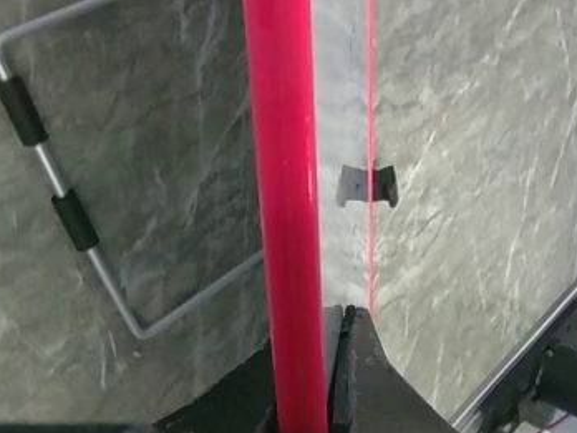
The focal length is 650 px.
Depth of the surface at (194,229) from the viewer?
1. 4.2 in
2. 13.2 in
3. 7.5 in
2
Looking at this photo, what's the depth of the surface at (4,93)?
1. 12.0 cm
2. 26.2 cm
2
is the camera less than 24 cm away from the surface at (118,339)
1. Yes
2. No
2
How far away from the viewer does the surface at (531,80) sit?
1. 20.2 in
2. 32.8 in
1
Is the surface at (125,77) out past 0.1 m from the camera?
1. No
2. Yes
2
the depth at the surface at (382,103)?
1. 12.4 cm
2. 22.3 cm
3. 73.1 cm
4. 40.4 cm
4
